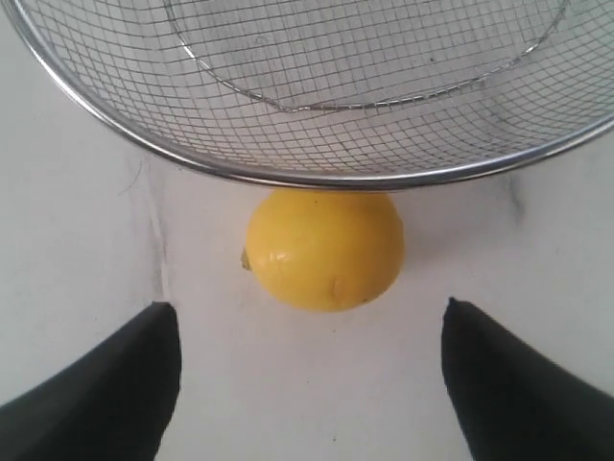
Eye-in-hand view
1. fingertips to the lemon under 1 inch?
[A] No [B] Yes
[A] No
